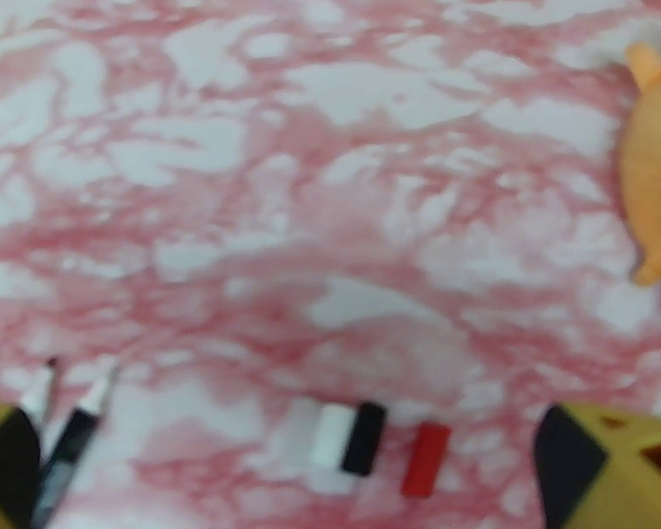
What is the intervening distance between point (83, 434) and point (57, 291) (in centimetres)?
8.8

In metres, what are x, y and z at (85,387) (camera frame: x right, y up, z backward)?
(-0.127, -0.070, -0.286)

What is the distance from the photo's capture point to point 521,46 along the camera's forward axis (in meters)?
0.410

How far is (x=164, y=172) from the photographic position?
1.128ft

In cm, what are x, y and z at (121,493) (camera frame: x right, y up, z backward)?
(-10.2, -12.1, -26.4)

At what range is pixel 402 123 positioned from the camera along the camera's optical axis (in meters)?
0.370

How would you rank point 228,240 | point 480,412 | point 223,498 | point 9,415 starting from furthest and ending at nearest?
point 228,240 > point 480,412 > point 223,498 > point 9,415

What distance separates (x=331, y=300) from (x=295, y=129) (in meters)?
0.116

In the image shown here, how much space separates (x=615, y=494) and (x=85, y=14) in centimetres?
46.5

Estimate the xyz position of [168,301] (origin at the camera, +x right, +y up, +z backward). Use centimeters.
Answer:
(-8.7, -2.1, -31.0)

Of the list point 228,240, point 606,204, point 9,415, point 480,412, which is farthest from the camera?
point 606,204

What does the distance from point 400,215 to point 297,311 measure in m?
0.084

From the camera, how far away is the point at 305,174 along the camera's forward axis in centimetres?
34.9

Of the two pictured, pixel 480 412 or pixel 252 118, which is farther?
pixel 252 118

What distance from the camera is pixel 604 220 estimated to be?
0.347 meters

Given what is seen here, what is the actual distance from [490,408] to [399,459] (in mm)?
55

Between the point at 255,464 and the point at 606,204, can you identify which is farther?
the point at 606,204

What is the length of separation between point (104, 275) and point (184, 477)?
0.122m

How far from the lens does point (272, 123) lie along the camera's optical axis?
36.4cm

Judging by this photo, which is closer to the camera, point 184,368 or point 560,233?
point 184,368

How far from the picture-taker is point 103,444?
0.274 m

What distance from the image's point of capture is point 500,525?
268mm

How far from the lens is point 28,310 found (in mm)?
299
